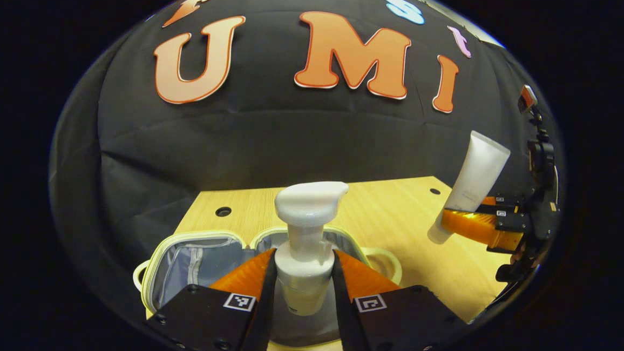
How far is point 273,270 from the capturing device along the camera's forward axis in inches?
4.01

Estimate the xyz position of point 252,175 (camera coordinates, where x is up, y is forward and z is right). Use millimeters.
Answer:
(0, 599, -215)

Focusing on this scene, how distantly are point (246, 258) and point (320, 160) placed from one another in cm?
43.5

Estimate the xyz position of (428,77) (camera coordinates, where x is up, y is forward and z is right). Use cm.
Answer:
(44.4, 45.7, 46.6)

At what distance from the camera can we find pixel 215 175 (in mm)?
564

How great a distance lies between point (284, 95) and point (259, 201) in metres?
0.41

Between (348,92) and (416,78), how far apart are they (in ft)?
0.98

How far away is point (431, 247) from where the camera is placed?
1.240 ft

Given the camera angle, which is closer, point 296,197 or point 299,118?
point 296,197

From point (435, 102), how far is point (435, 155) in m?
0.31

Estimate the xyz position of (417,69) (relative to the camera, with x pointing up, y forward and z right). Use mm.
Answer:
(448, 434, 395)

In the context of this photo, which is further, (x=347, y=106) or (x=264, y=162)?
(x=264, y=162)

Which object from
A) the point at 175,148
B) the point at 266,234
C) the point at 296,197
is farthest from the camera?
the point at 175,148

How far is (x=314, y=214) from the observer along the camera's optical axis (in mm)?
83

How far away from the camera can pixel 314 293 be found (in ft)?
0.35

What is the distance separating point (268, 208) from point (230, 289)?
507 mm

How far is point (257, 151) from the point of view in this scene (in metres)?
0.54

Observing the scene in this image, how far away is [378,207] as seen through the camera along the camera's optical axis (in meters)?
0.57

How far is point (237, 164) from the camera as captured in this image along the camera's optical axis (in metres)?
0.56

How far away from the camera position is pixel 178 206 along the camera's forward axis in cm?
58.0

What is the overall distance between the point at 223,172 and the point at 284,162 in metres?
0.23

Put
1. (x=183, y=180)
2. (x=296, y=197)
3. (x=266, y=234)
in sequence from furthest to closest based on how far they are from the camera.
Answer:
(x=183, y=180)
(x=266, y=234)
(x=296, y=197)

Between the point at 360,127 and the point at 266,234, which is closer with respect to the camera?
the point at 266,234
